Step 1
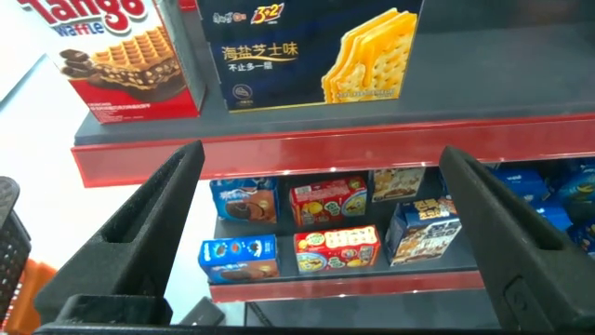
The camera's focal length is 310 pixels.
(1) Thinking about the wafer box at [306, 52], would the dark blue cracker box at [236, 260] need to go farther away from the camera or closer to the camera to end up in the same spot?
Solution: closer
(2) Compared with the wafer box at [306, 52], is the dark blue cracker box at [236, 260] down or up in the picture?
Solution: down
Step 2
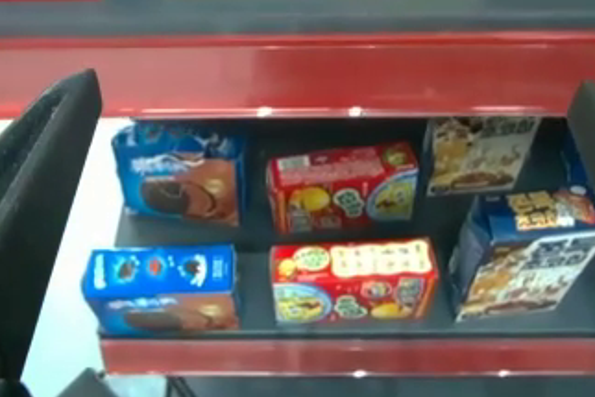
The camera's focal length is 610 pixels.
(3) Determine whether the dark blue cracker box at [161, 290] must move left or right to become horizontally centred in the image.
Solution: right
